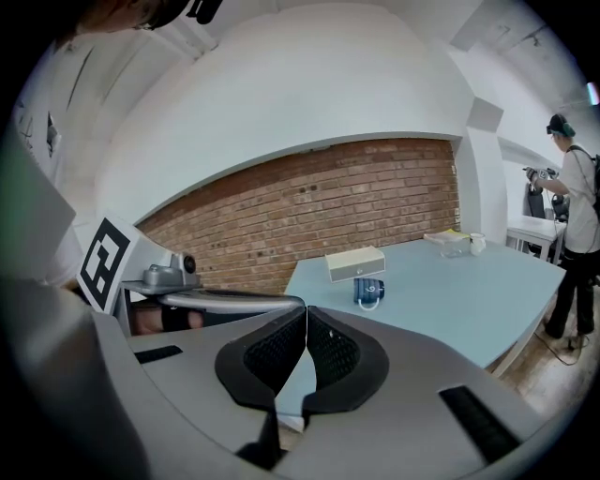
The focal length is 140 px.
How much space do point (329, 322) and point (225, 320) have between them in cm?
6.7

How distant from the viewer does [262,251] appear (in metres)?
0.948

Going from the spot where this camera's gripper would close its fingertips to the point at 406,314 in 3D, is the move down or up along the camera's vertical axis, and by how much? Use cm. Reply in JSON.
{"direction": "down", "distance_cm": 15.4}

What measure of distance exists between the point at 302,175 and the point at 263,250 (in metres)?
0.550

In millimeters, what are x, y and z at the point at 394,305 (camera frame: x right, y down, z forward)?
(263, 199, 362)

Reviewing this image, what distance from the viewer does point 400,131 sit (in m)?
0.573

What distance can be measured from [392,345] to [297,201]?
0.851 metres

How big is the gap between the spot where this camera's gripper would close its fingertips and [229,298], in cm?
5.2

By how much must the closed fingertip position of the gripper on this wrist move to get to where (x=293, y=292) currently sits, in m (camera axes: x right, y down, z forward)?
(-0.044, 0.169, 0.457)

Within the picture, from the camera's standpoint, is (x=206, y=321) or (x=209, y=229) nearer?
(x=206, y=321)

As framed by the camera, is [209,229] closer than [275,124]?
No

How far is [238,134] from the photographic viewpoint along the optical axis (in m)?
0.667

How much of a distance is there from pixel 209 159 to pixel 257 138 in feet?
1.129

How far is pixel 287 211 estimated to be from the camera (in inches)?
34.28

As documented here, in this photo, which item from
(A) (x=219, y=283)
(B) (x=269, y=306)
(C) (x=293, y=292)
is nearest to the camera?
(B) (x=269, y=306)

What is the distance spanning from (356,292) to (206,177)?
1.015 m

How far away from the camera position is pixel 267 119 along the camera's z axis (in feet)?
2.079

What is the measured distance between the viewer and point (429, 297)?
333 millimetres

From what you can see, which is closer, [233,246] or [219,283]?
[233,246]

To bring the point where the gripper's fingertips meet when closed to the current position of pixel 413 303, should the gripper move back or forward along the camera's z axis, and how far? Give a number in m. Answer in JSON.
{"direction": "forward", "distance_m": 0.232}

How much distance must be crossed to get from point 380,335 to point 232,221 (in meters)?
1.043

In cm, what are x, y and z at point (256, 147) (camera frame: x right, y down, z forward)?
(-27.4, -50.1, 67.9)

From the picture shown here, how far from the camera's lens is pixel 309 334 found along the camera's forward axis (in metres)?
0.096

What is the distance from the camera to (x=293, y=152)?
73.5 cm

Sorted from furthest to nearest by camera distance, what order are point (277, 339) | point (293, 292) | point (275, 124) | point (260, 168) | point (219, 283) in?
point (219, 283) → point (260, 168) → point (275, 124) → point (293, 292) → point (277, 339)

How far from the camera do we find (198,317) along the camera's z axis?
0.073 m

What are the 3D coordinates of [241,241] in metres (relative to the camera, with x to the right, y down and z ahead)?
(-0.459, 0.020, 0.951)
